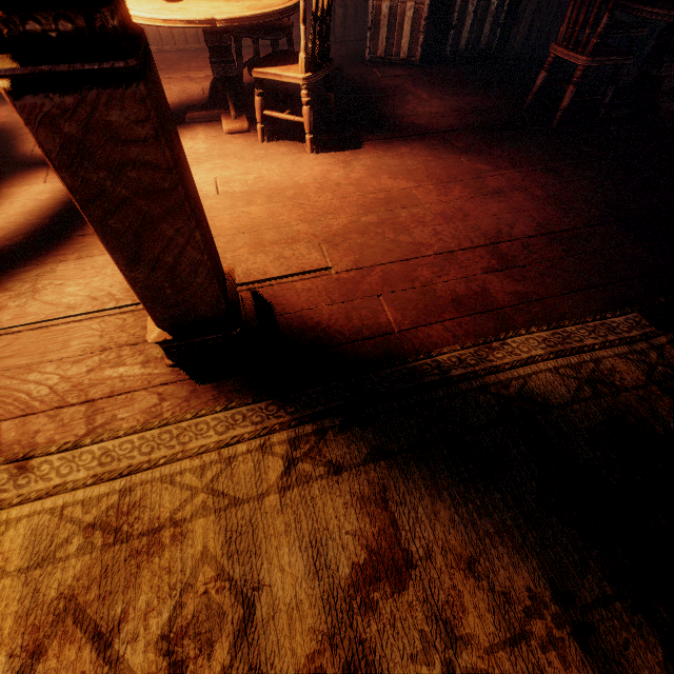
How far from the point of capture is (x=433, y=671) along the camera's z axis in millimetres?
919

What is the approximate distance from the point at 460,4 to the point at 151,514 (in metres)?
5.69

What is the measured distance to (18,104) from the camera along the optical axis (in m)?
0.75

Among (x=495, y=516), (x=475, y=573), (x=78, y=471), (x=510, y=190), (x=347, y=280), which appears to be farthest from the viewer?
(x=510, y=190)

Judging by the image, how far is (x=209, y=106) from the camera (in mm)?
3102

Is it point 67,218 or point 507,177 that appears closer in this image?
point 67,218

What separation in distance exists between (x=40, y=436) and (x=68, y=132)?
45.5 inches

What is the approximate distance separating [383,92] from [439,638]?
4.42m

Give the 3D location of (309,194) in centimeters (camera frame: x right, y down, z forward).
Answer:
(-20, -102, 241)

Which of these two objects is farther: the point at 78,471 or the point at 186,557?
the point at 78,471

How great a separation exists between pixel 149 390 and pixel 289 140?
8.03 ft

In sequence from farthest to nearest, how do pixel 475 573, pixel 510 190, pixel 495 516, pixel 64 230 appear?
pixel 510 190 → pixel 64 230 → pixel 495 516 → pixel 475 573

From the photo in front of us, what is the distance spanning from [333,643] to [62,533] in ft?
3.07

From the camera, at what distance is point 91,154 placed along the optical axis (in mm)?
855

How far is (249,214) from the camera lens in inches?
88.6

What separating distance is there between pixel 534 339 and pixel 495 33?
4.72 meters

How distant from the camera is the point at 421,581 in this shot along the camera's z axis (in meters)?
1.04

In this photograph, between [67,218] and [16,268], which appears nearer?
[16,268]

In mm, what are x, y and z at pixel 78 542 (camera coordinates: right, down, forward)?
(-841, 670, 1097)

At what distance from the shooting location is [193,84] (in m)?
3.68

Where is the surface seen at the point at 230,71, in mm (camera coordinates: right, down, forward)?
(-910, -2264, 2869)

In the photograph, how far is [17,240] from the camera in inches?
80.7

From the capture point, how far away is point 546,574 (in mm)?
1054
